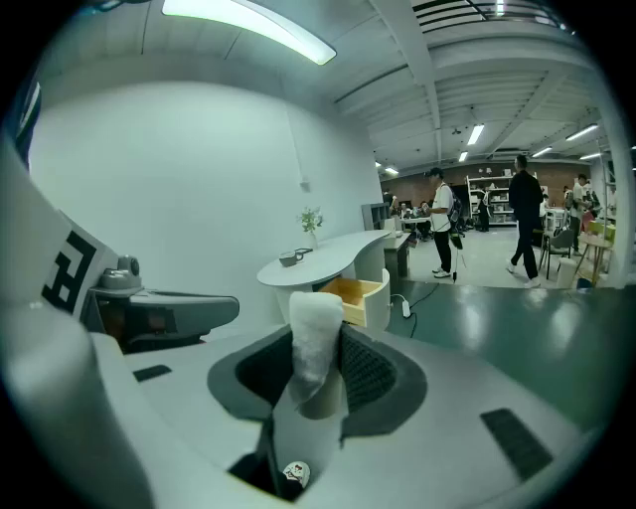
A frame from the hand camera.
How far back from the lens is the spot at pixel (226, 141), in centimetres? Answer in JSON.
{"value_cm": 76.8}

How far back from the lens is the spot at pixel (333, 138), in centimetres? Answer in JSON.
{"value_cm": 154.8}

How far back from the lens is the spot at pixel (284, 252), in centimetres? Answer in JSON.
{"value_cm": 112.1}

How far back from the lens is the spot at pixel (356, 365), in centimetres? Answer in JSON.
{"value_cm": 7.4}

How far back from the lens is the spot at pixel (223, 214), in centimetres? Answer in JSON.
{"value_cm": 80.4}

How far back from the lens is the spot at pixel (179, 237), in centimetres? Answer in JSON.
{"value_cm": 63.6}

